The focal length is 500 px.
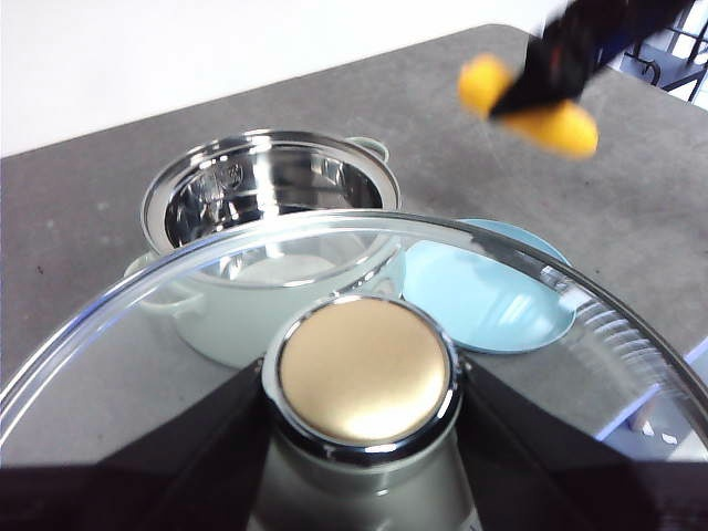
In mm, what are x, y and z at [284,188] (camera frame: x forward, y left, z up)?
(579, 89, 89)

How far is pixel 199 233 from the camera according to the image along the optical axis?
536 mm

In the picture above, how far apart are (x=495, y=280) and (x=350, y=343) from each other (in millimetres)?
491

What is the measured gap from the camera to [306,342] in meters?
0.105

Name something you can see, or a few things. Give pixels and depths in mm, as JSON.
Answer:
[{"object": "lid", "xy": [365, 333], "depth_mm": 106}, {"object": "inner bowl", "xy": [271, 200], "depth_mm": 580}]

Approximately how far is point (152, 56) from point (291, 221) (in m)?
0.738

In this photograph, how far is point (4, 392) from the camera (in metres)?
0.153

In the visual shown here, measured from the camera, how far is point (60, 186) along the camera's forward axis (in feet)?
2.323

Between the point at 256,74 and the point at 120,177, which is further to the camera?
the point at 256,74

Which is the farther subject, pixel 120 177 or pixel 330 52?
pixel 330 52

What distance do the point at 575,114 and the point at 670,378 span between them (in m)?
0.297

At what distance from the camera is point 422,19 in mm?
1062

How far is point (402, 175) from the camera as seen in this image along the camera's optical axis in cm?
73.5

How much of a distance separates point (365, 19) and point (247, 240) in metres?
0.912

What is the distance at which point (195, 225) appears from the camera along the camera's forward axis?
0.531 meters

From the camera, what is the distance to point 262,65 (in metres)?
0.920

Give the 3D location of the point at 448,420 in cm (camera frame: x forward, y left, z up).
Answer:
(9.6, -1.6, -3.0)

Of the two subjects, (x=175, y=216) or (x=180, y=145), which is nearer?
(x=175, y=216)
